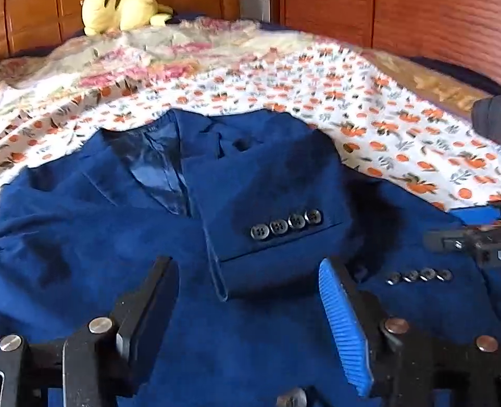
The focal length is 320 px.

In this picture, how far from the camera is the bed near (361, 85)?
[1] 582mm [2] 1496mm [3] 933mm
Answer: [1]
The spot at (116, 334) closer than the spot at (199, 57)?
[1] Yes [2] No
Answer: [1]
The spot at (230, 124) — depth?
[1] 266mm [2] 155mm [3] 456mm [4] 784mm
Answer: [3]
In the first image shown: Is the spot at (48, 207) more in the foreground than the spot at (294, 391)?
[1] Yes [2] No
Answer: [2]
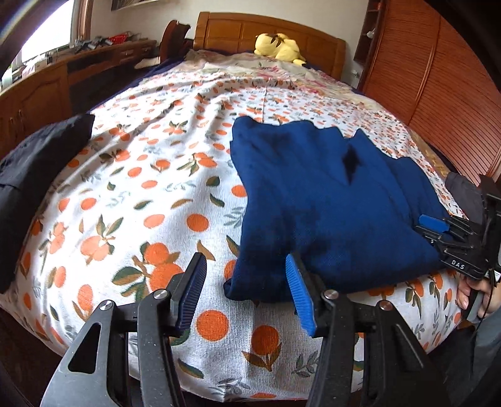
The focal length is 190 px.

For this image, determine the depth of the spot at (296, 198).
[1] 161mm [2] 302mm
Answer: [1]
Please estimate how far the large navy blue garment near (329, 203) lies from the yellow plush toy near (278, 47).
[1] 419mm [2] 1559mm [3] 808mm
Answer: [2]
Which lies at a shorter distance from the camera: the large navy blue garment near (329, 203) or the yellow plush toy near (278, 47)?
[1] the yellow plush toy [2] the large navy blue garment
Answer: [2]
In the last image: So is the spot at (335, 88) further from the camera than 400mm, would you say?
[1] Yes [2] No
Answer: [1]
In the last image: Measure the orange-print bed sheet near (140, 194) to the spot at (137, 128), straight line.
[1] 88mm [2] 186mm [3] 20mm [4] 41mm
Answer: [2]
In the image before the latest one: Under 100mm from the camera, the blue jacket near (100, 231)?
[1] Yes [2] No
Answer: [2]
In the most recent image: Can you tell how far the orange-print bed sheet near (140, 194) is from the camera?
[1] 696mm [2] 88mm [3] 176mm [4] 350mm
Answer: [3]
